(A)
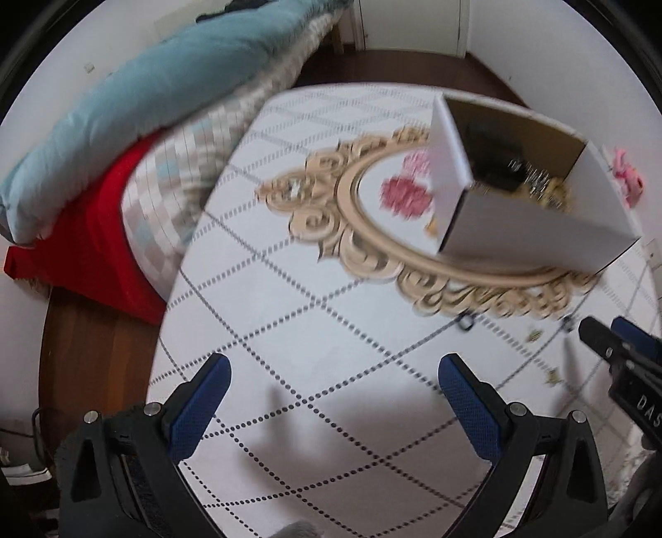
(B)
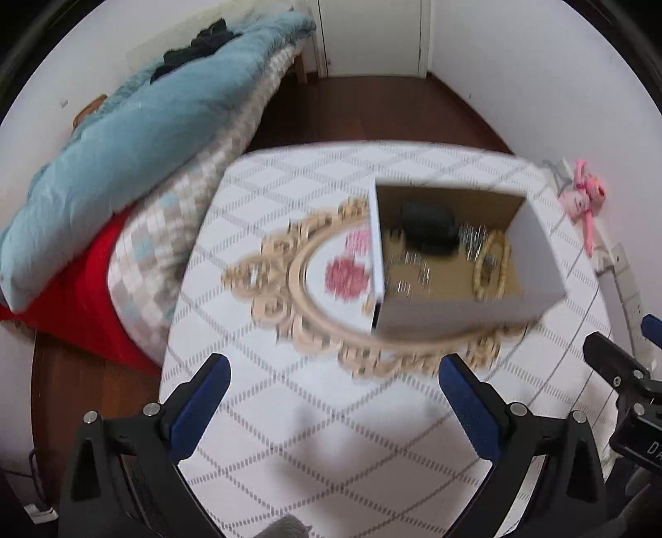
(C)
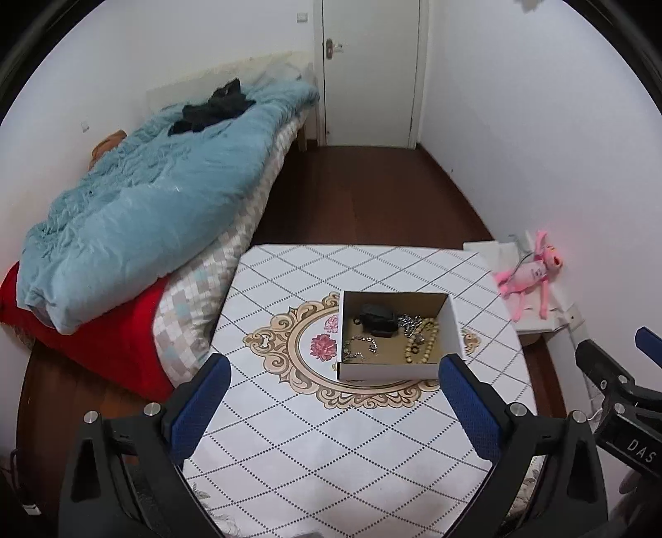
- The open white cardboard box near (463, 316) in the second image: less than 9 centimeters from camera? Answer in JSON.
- {"answer": false}
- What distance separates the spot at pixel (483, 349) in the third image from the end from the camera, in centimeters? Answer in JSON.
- {"answer_cm": 14.5}
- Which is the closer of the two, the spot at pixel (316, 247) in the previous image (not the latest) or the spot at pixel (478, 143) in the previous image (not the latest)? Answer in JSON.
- {"answer": "spot at pixel (316, 247) in the previous image (not the latest)"}
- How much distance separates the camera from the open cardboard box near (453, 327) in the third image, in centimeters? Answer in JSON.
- {"answer_cm": 35.3}
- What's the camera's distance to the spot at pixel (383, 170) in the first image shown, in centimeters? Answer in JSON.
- {"answer_cm": 21.6}
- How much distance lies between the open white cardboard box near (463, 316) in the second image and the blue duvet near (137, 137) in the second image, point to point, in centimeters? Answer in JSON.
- {"answer_cm": 47.3}
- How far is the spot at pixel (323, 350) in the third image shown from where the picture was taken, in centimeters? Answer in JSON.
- {"answer_cm": 39.8}
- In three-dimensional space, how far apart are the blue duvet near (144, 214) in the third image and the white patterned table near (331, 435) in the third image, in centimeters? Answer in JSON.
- {"answer_cm": 51.5}
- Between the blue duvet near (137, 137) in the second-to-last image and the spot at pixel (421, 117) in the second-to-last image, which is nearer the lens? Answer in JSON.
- {"answer": "blue duvet near (137, 137) in the second-to-last image"}
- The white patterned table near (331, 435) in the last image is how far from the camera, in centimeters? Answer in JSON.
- {"answer_cm": 31.0}
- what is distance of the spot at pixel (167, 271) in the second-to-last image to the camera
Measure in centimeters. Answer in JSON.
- {"answer_cm": 29.4}
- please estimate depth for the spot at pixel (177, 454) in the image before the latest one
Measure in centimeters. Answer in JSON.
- {"answer_cm": 5.4}
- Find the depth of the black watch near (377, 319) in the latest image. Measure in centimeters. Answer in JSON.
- {"answer_cm": 38.5}
